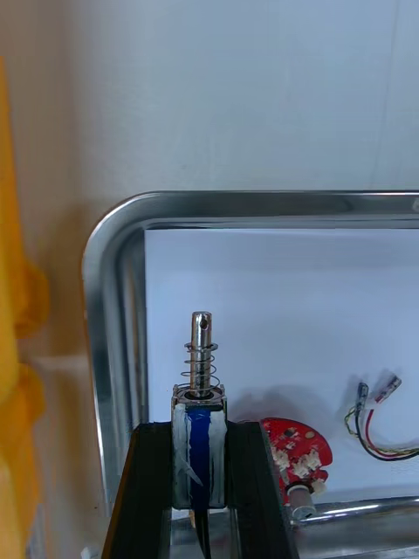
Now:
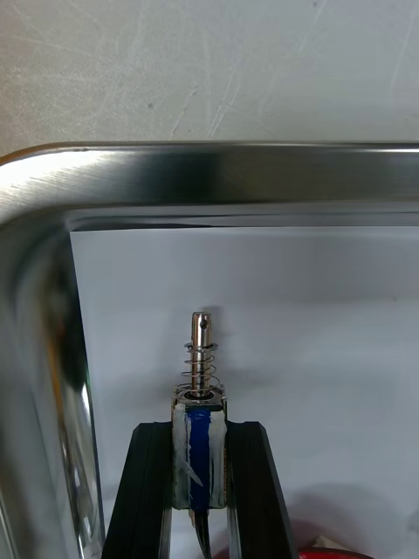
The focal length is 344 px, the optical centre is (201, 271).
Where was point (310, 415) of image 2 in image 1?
[271, 341]
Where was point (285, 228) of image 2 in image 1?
[253, 230]
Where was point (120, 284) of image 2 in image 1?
[166, 259]
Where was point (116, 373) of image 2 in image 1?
[160, 311]
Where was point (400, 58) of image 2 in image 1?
[310, 144]
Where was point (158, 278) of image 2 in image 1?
[186, 256]
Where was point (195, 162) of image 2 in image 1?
[210, 199]
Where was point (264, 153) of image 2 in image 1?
[239, 195]
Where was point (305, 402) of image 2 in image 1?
[268, 332]
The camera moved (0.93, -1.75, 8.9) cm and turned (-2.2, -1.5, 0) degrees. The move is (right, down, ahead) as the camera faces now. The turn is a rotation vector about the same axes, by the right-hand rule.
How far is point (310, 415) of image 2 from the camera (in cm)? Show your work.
Match in image 1: (271, 341)
Lens distortion: small
With the camera's turn undone = (271, 341) rotated by (2.2, 1.5, 0) degrees = (280, 328)
Parallax in y = 328 − 415 = -87 px
Pixels from centre = 328 − 271 = 57 px
Depth = (focal length × move down − pixels from centre × move ahead) / parallax = (344 × (-1.75) − 57 × 8.9) / (-87) = (-602 − 507.3) / (-87) = -1109.3 / (-87) = 12.8 cm
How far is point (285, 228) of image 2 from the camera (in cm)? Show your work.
Match in image 1: (253, 230)
Lens distortion: small
With the camera's turn undone = (253, 230) rotated by (2.2, 1.5, 0) degrees = (263, 216)
Parallax in x = 263 − 285 = -22 px
Pixels from centre = 263 − 201 = 62 px
Depth = (focal length × move right − pixels from centre × move ahead) / parallax = (344 × 0.93 − 62 × 8.9) / (-22) = (319.92 − 551.8) / (-22) = -231.88 / (-22) = 10.5 cm
